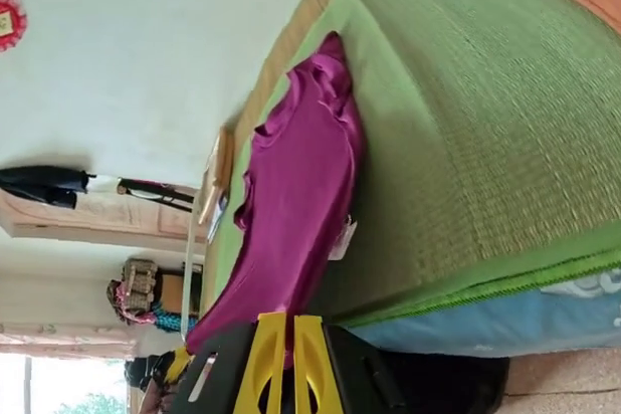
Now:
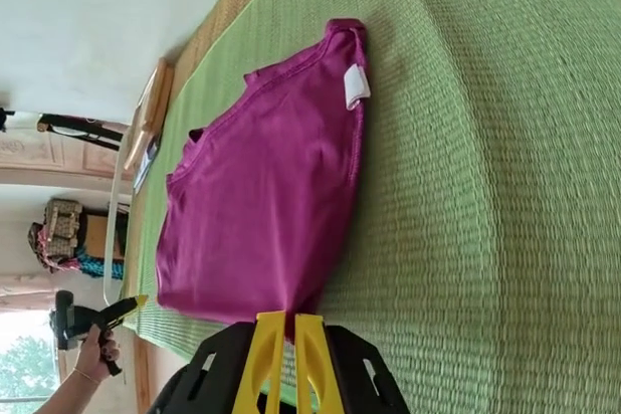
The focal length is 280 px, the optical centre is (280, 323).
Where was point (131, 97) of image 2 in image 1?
[199, 164]
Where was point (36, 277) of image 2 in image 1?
[113, 330]
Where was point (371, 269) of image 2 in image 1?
[384, 205]
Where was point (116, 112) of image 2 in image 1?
[186, 177]
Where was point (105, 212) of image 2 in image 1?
[180, 272]
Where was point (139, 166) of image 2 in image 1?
[211, 219]
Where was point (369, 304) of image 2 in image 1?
[386, 226]
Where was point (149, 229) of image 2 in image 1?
[224, 266]
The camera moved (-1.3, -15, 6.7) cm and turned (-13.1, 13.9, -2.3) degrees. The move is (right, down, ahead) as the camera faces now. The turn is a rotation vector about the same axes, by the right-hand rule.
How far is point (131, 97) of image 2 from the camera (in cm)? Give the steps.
Match in image 1: (199, 164)
Lens distortion: too large to triangulate
Depth ~ 95.0 cm
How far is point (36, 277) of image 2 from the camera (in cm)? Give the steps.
Match in image 1: (113, 330)
Lens distortion: too large to triangulate
Depth ~ 240.4 cm
